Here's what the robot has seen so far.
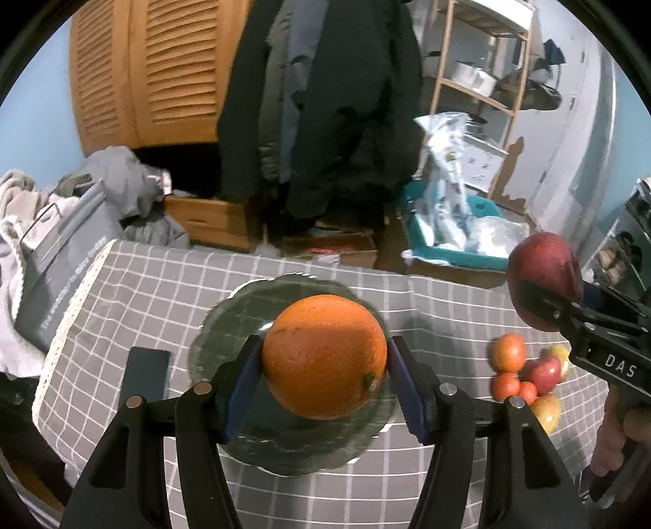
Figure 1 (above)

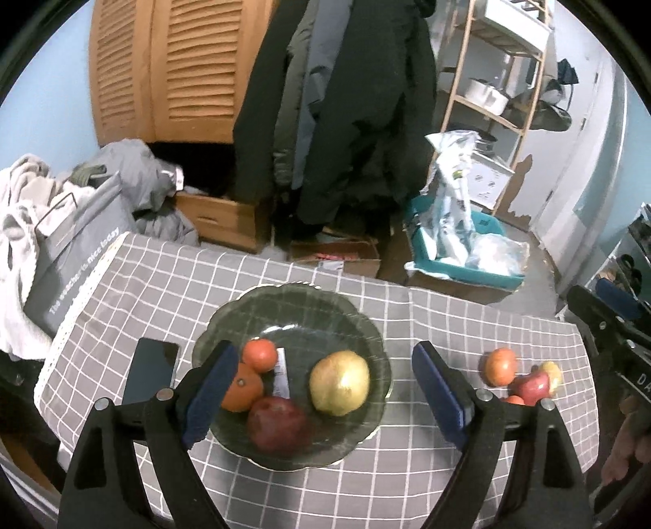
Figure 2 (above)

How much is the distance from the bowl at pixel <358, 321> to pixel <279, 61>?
53.9 cm.

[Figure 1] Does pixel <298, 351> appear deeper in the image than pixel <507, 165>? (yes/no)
No.

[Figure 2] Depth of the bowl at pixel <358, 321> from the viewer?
33.4 cm.

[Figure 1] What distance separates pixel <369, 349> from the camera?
9.9 cm.

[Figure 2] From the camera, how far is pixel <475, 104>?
55.4 cm.

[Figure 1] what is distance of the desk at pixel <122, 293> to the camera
31.9 cm.

